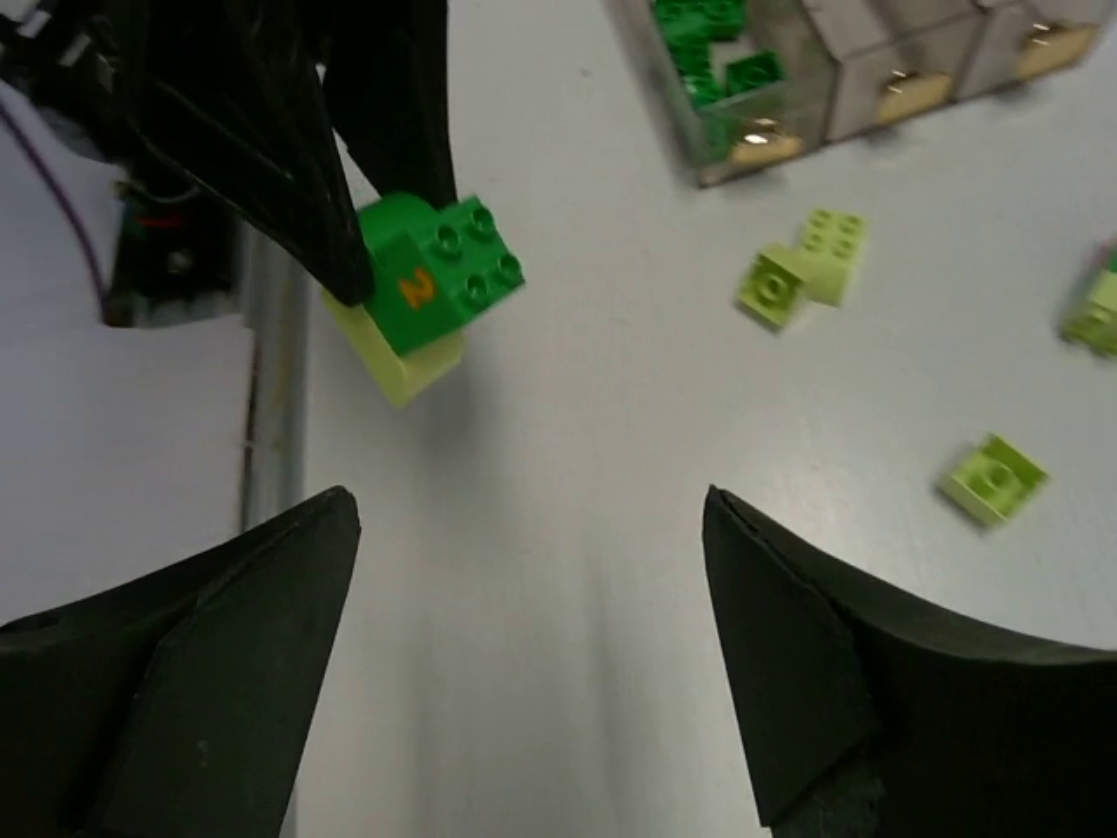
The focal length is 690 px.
Input: Suppose the lime brick at [995, 480] moved straight down the image without any sideways drift. Would it end up in the left half of the frame?
Output: no
Input: Which way, left or right in the camera's view, would the small dark green lego at [758, 70] move if kicked on the side turned away from the lime brick at [995, 480]?
Output: right
Input: Splitting the image down the middle, would the left piece hold less or more of the small dark green lego at [758, 70] than the right piece?
Output: less
